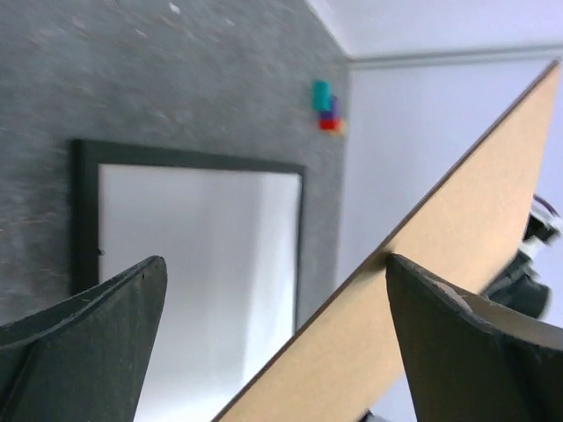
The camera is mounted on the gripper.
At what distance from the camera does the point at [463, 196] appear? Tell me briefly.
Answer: 0.167 metres.
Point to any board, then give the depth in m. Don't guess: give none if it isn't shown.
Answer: [471, 202], 0.178 metres
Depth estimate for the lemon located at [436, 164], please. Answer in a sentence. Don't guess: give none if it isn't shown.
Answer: none
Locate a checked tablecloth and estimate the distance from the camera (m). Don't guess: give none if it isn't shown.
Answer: none
